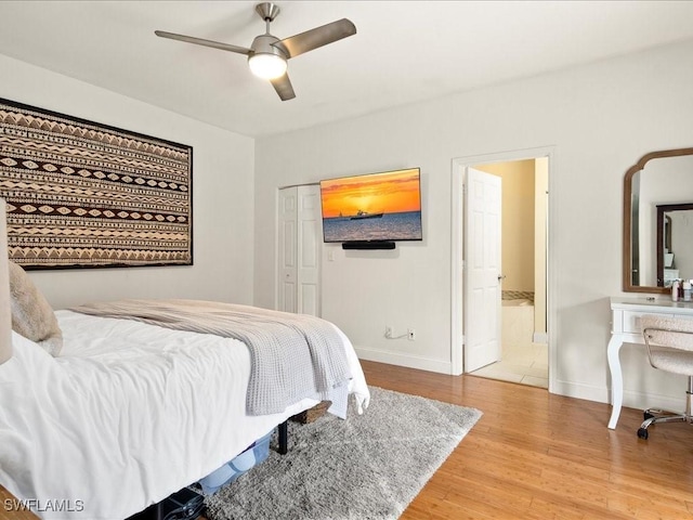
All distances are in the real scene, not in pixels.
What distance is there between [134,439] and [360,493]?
41.5 inches

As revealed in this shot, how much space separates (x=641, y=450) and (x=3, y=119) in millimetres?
4919

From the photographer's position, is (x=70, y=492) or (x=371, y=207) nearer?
(x=70, y=492)

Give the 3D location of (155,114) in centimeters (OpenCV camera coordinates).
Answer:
(-197, -150, 399)

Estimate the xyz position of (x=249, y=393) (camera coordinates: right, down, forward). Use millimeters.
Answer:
(-428, 591, 1712)

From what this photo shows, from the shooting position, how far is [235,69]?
126 inches

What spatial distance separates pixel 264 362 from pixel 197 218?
3.09 meters

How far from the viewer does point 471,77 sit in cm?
329

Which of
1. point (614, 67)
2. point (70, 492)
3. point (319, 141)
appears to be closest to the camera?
point (70, 492)

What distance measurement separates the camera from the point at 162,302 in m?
2.98

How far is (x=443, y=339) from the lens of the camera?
3.77 meters

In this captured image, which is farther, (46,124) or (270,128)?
(270,128)

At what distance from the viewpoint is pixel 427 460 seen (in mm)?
2125

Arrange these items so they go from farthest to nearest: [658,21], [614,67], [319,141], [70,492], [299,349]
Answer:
[319,141]
[614,67]
[658,21]
[299,349]
[70,492]

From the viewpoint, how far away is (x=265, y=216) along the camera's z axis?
198 inches

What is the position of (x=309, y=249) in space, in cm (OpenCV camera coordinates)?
(-45, -12, 470)

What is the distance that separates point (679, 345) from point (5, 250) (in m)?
2.96

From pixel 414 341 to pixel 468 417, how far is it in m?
1.28

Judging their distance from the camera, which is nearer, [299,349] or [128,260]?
[299,349]

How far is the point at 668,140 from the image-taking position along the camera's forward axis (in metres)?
2.79

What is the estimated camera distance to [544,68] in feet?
10.3

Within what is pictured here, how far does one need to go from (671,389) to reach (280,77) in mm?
3499

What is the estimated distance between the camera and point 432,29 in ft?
8.46
